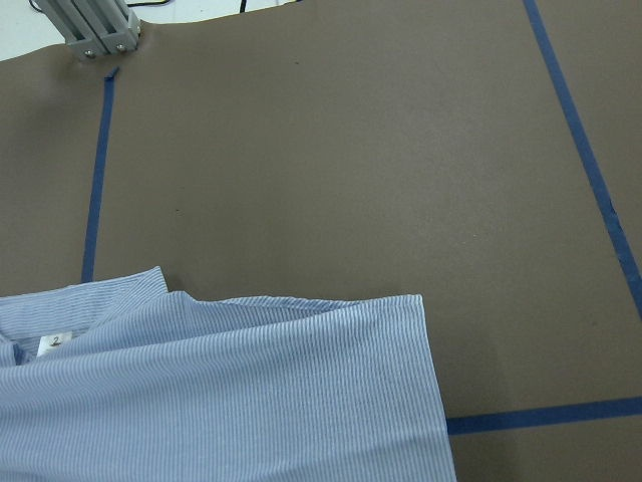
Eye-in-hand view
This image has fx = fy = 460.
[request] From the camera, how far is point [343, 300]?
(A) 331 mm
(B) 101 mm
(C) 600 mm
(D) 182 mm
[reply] A
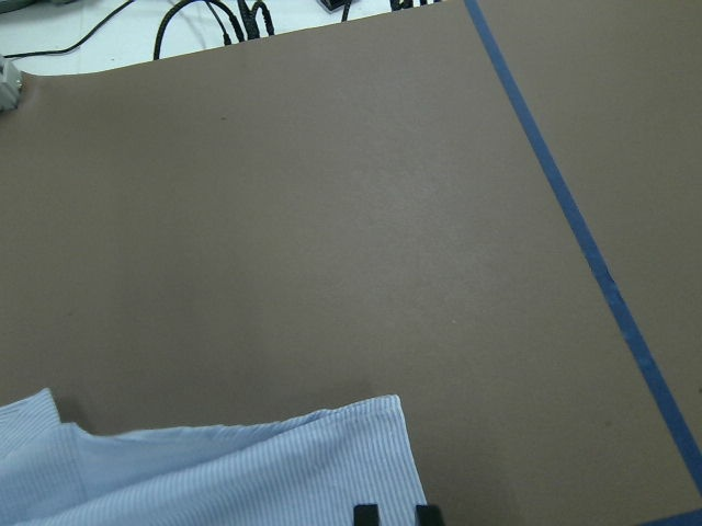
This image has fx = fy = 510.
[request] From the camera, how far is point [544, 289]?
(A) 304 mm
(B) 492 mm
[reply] A
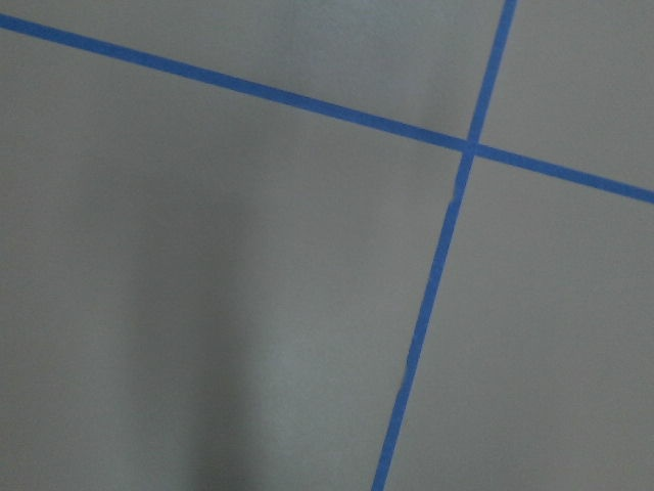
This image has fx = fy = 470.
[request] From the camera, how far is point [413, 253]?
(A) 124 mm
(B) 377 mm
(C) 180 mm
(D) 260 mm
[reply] B
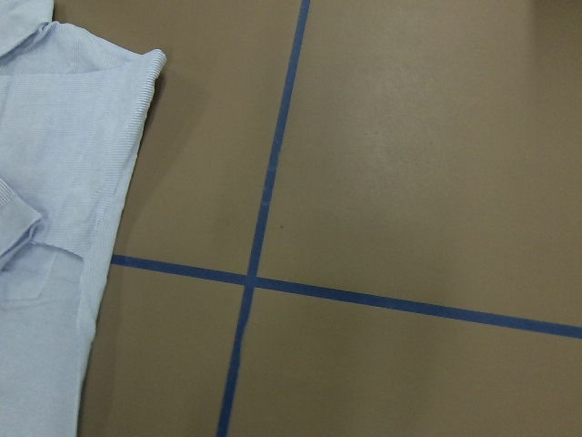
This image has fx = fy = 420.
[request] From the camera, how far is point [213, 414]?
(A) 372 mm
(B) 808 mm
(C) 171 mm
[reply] A
